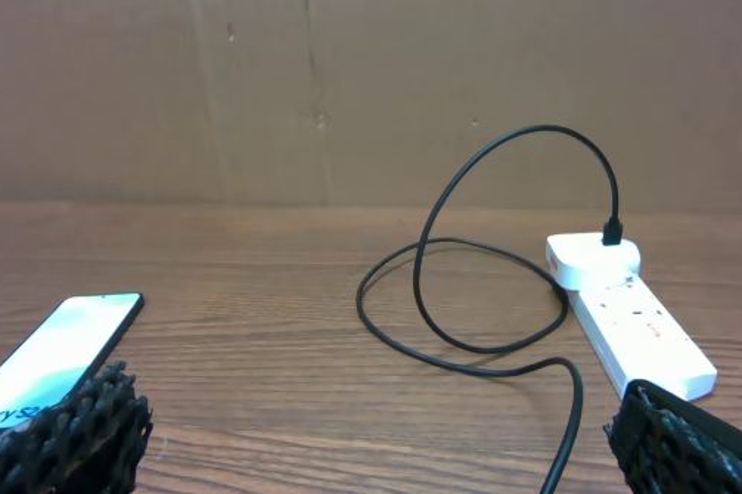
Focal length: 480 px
Q1. How far laterally do the gripper fingers have to travel to be aligned with the phone in cm?
A1. left: 26.2 cm

Q2. how much further does the gripper need to advance to be level with the phone
Measure in cm.
A2. approx. 22.9 cm

